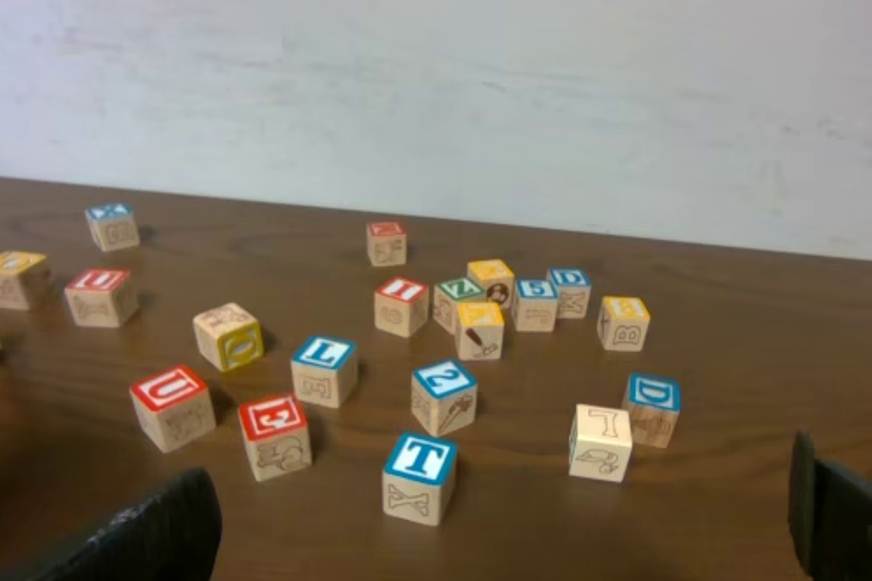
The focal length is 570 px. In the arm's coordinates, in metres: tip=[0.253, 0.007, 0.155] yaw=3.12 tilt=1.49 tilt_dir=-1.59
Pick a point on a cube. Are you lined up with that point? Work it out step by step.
Cube: pixel (419, 475)
Where the gripper would land if lowered vertically: below the image
Error right in the image ≈ -0.031 m
Error up in the image ≈ 0.134 m
Image right, in the arm's axes = (cos(yaw), sin(yaw)) = (cos(3.12), sin(3.12)) = (-1.000, 0.022)
Image up, in the arm's axes = (-sin(yaw), cos(yaw)) = (-0.022, -1.000)
Move = error right * image right + error up * image up = -0.031 * (-1.000, 0.022) + 0.134 * (-0.022, -1.000) = (0.028, -0.135) m
Target = tip + move = (0.253, 0.007) + (0.028, -0.135) = (0.281, -0.128) m
Distance to move = sqrt(0.028^2 + (-0.135)^2) = 0.138 m
Lined up (within 0.02 m)? 0.138 >= 0.02, so no
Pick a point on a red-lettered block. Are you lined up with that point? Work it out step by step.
Red-lettered block: pixel (168, 394)
Where the gripper would land if lowered vertically: below the image
Error right in the image ≈ -0.172 m
Error up in the image ≈ 0.175 m
Image right, in the arm's axes = (cos(yaw), sin(yaw)) = (cos(3.12), sin(3.12)) = (-1.000, 0.022)
Image up, in the arm's axes = (-sin(yaw), cos(yaw)) = (-0.022, -1.000)
Move = error right * image right + error up * image up = -0.172 * (-1.000, 0.022) + 0.175 * (-0.022, -1.000) = (0.168, -0.179) m
Target = tip + move = (0.253, 0.007) + (0.168, -0.179) = (0.421, -0.172) m
Distance to move = sqrt(0.168^2 + (-0.179)^2) = 0.245 m
Lined up (within 0.02 m)? 0.245 >= 0.02, so no
